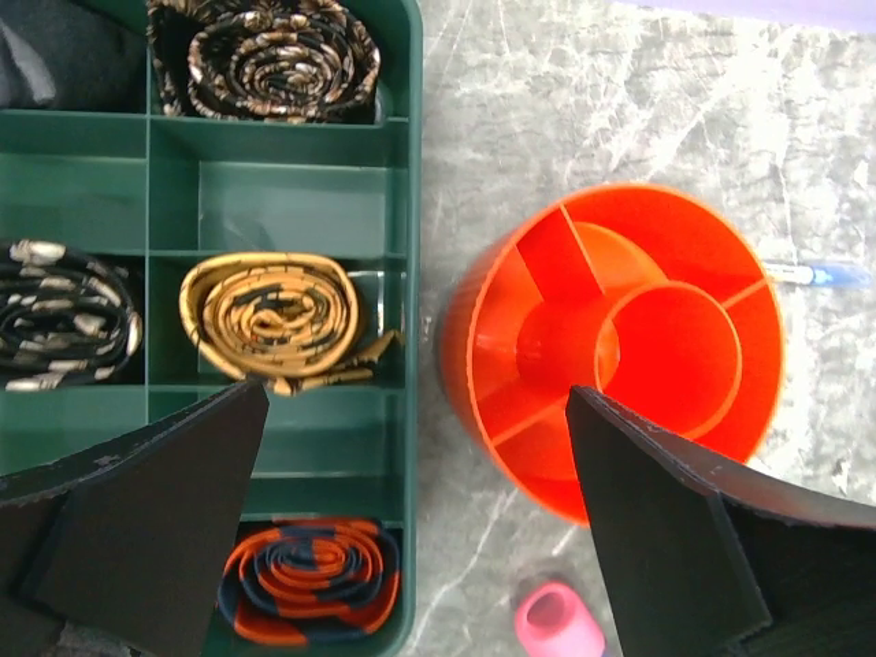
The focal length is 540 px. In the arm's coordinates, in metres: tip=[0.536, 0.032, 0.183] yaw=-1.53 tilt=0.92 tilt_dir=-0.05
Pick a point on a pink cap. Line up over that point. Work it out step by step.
Pink cap: at (555, 623)
Where the gripper would land: (401, 379)
Gap right in the image ≈ 0.088 m
Gap up in the image ≈ -0.137 m
Image right, in the arm's axes = (cos(yaw), sin(yaw)) = (cos(-1.53), sin(-1.53)) = (0.041, -0.999)
Image up, in the arm's axes = (-sin(yaw), cos(yaw)) = (0.999, 0.041)
Move = gap right * image right + gap up * image up = 0.088 * (0.041, -0.999) + (-0.137) * (0.999, 0.041) = (-0.133, -0.094) m
New position = tip + move = (0.536, 0.032) + (-0.133, -0.094) = (0.403, -0.062) m
Length of the move = sqrt((-0.133)^2 + (-0.094)^2) = 0.163 m
Already lined up (within 0.02 m)? 0.163 >= 0.02, so no
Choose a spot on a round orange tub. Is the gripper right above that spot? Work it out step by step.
Round orange tub: at (557, 286)
Where the gripper would land: (401, 379)
Gap right in the image ≈ 0.079 m
Gap up in the image ≈ 0.044 m
Image right, in the arm's axes = (cos(yaw), sin(yaw)) = (cos(-1.53), sin(-1.53)) = (0.041, -0.999)
Image up, in the arm's axes = (-sin(yaw), cos(yaw)) = (0.999, 0.041)
Move = gap right * image right + gap up * image up = 0.079 * (0.041, -0.999) + 0.044 * (0.999, 0.041) = (0.047, -0.077) m
New position = tip + move = (0.536, 0.032) + (0.047, -0.077) = (0.583, -0.045) m
Length of the move = sqrt(0.047^2 + (-0.077)^2) = 0.090 m
Lined up (within 0.02 m)? 0.090 >= 0.02, so no
